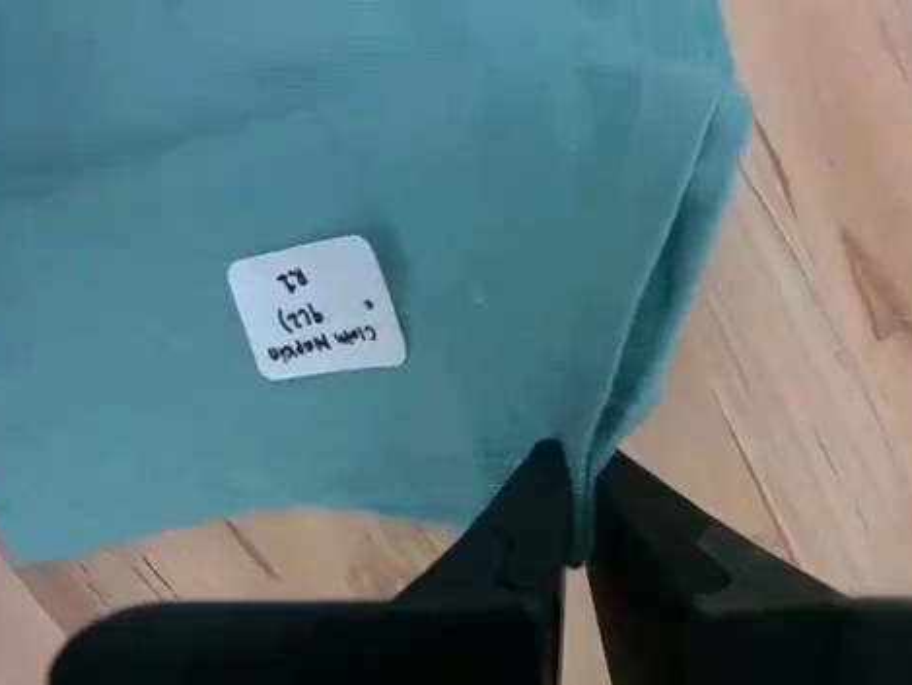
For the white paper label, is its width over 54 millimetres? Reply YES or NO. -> NO
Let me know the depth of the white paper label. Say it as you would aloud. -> one hundred seventy-five millimetres
